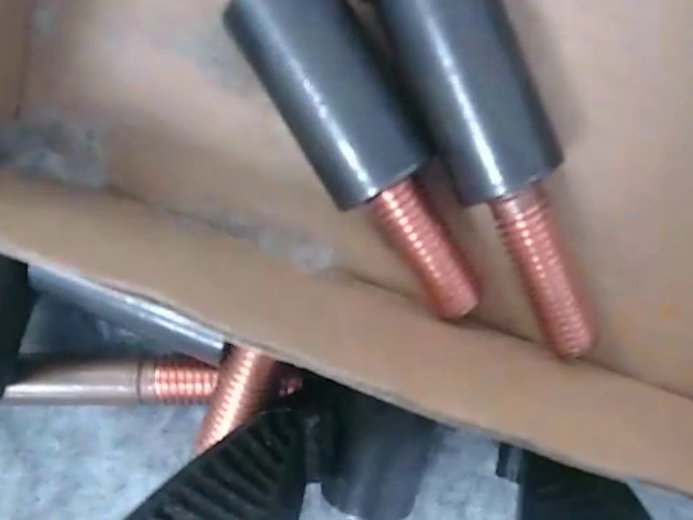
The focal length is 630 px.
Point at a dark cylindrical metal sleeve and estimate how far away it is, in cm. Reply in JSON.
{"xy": [292, 23], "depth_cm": 9.3}
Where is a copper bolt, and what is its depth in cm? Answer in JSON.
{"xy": [523, 214], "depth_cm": 10.4}
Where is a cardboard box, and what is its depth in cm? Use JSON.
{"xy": [674, 69], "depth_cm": 10.6}
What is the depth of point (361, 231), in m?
0.117
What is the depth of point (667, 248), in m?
0.113
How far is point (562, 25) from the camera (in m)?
0.105
